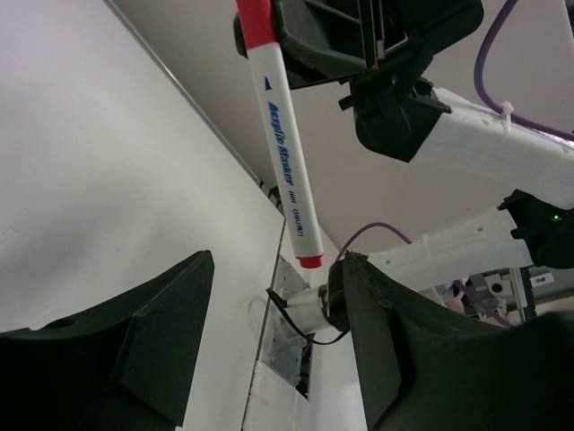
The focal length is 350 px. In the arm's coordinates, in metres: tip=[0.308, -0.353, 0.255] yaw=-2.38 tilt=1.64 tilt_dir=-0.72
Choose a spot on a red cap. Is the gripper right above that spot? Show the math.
Red cap: pixel (311, 262)
Going straight down, the gripper lands at: (19, 395)
Gap right in the picture ≈ 0.013 m
Gap up in the picture ≈ 0.002 m
Picture right, in the arm's axes = (cos(yaw), sin(yaw)) = (cos(-2.38), sin(-2.38)) = (-0.724, -0.690)
Picture up, in the arm's axes = (-sin(yaw), cos(yaw)) = (0.690, -0.724)
Move = gap right × picture right + gap up × picture up = 0.013 × (-0.724, -0.690) + 0.002 × (0.690, -0.724) = (-0.008, -0.010) m
New position = tip + move = (0.308, -0.353) + (-0.008, -0.010) = (0.300, -0.363) m
Distance to move = √((-0.008)² + (-0.010)²) = 0.013 m
Lined up (within 0.02 m)? 0.013 < 0.02, so yes
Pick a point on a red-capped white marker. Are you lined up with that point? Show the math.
Red-capped white marker: pixel (264, 49)
Going straight down, the gripper lands at: (19, 395)
Gap right in the picture ≈ -0.058 m (measured in the arm's xy plane; from this camera angle, the point appears right of the landing spot)
Gap up in the picture ≈ 0.040 m
Picture right, in the arm's axes = (cos(yaw), sin(yaw)) = (cos(-2.38), sin(-2.38)) = (-0.724, -0.690)
Picture up, in the arm's axes = (-sin(yaw), cos(yaw)) = (0.690, -0.724)
Move = gap right × picture right + gap up × picture up = -0.058 × (-0.724, -0.690) + 0.040 × (0.690, -0.724) = (0.070, 0.011) m
New position = tip + move = (0.308, -0.353) + (0.070, 0.011) = (0.378, -0.342) m
Distance to move = √(0.070² + 0.011²) = 0.071 m
Lined up (within 0.02 m)? 0.071 ≥ 0.02, so no
